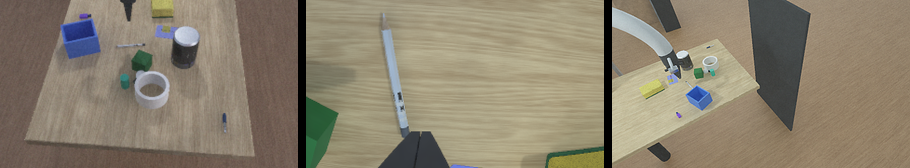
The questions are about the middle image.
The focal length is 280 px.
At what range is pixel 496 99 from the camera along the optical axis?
0.218 m

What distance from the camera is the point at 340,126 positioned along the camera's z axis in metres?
0.226

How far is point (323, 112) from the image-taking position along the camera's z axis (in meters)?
0.211

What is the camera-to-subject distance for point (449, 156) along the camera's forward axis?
23.7cm

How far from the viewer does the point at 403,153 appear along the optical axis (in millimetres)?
111

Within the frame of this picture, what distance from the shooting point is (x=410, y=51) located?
0.670 feet
